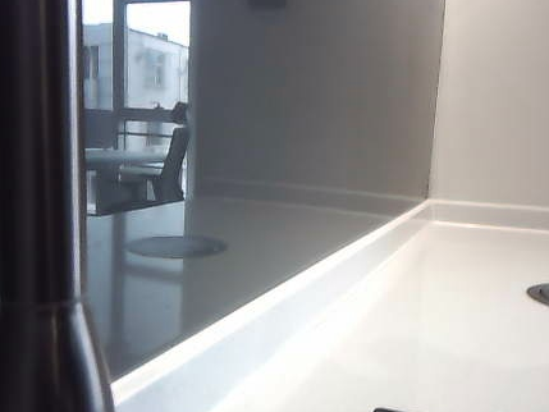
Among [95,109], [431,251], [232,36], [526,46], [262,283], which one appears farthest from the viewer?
[526,46]

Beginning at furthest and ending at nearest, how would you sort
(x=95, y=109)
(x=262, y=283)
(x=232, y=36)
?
1. (x=262, y=283)
2. (x=232, y=36)
3. (x=95, y=109)

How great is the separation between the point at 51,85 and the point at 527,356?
48.3cm

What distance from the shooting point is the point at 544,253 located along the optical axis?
98.9 cm

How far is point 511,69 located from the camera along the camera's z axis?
1173 mm

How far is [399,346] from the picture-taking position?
0.534 m

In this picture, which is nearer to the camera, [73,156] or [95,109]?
[73,156]

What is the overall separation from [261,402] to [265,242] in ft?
0.527

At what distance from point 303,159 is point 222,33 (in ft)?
0.633

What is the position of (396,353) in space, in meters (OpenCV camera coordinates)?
(0.110, 0.135, 0.515)

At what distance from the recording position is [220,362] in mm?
419

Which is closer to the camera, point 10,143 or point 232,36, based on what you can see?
point 10,143

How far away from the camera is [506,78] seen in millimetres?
1178

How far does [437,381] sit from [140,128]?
29.8 centimetres

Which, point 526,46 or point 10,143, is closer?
point 10,143

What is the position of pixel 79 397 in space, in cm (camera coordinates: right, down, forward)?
(-5.7, 5.6, 17.2)

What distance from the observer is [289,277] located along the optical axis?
1.937 feet

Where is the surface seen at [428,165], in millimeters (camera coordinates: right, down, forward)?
(327, -86, 1224)

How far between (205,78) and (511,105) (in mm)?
931

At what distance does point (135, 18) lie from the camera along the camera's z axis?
353 millimetres

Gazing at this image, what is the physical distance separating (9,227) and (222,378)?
0.930 feet

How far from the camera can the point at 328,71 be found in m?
0.651

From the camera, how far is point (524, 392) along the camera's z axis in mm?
436
